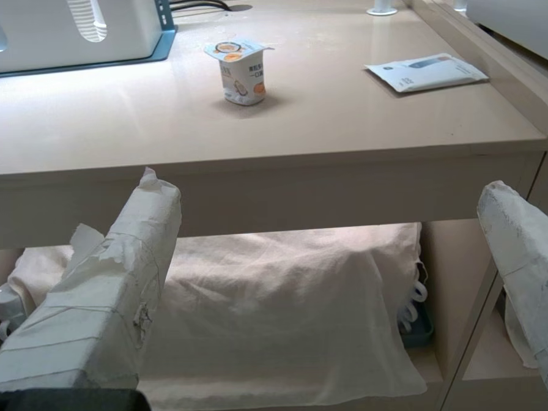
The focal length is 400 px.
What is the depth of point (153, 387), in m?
0.723
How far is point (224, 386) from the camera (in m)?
0.718
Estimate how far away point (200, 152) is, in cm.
38.5
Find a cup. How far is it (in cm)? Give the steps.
Location: (241, 72)
Opposite edges: (233, 103), (235, 39)
Size in the image = sqrt((235 - 233)**2 + (103 - 39)**2) = 64 px
Real size ~ 7.1 cm
Distance from the camera = focal length * real size / size in the image = 400 * 7.1 / 64 = 44.4 cm
